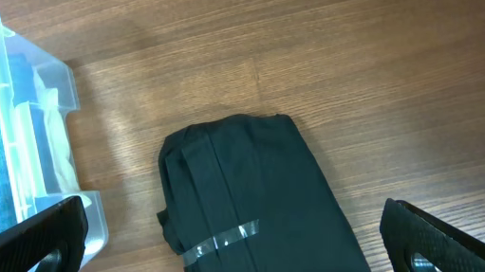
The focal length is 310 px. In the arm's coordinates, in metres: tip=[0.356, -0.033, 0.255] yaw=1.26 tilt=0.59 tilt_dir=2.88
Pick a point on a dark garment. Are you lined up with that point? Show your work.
Dark garment: at (242, 176)
Spot straight below the gripper: (249, 169)
Gap right in the image ≈ -0.007 m
Gap up in the image ≈ -0.008 m
Image right, in the arm's axes = (cos(yaw), sin(yaw)) = (cos(1.26), sin(1.26)) = (0.306, 0.952)
Image up, in the arm's axes = (-sin(yaw), cos(yaw)) = (-0.952, 0.306)
Move = gap right · image right + gap up · image up = -0.007 · (0.306, 0.952) + (-0.008) · (-0.952, 0.306) = (0.005, -0.009) m
Goal = tip + move = (0.356, -0.033) + (0.005, -0.009) = (0.361, -0.042) m
Distance to move = √(0.005² + (-0.009)²) = 0.010 m
Lined up (within 0.02 m)? 0.010 < 0.02, so yes
